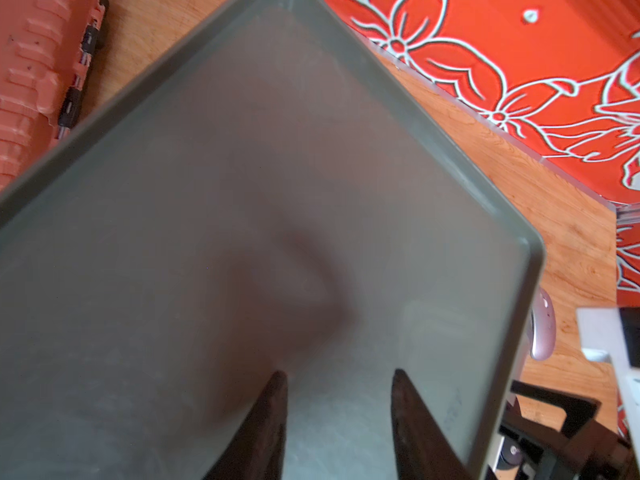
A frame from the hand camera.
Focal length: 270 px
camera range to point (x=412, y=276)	12.8 cm.
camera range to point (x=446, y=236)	13.7 cm.
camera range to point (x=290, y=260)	10.9 cm.
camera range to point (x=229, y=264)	10.2 cm.
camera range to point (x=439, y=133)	13.6 cm.
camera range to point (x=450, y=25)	35.8 cm.
